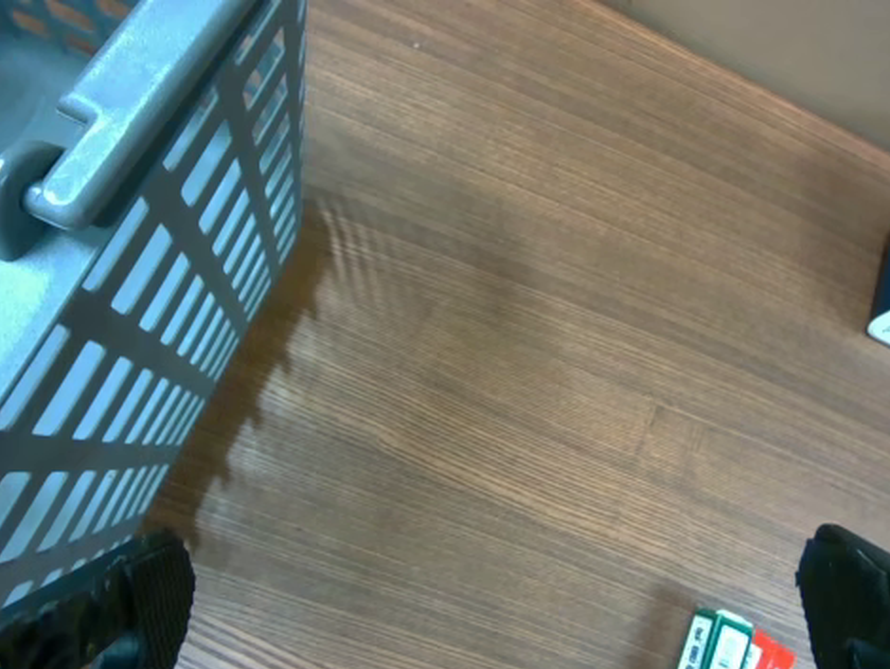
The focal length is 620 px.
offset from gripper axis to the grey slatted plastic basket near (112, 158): 7.4 centimetres to the left, 5.2 centimetres up.
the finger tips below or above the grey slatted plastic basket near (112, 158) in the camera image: Below.
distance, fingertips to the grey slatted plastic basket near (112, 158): 10.4 centimetres.
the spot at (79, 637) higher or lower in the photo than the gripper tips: Lower.
